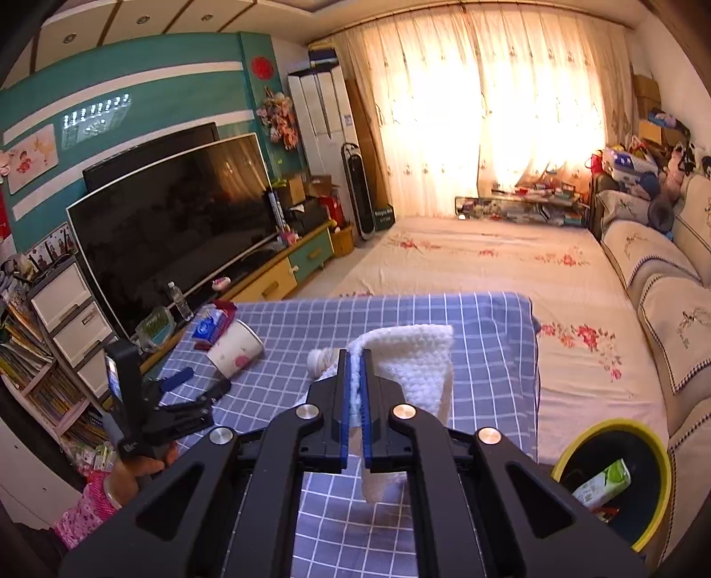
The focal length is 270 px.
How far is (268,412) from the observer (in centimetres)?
33.9

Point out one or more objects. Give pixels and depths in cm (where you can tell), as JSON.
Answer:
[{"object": "white cloth", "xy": [413, 356], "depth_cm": 12.2}, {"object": "yellow-rimmed bin", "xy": [658, 449]}]

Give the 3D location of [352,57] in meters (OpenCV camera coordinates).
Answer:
(-0.003, -2.356, 2.009)

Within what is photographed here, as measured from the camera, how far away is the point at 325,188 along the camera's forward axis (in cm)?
224.5

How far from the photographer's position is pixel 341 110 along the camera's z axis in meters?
2.10

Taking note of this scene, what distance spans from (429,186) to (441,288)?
155.6 centimetres

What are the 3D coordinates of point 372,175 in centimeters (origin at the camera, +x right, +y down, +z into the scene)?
(18.8, -112.7, 250.5)

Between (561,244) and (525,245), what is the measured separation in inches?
11.93

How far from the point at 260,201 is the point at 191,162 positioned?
2.135ft

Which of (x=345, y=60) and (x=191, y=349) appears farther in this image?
(x=345, y=60)

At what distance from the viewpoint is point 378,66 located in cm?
200.1

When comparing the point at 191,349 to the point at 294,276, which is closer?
the point at 191,349

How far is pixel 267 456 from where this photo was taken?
5.8cm

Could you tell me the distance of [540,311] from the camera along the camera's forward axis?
106.8cm

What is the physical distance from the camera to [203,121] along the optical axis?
1539 millimetres

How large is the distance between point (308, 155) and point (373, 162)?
26.31 inches

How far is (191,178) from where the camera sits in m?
1.40
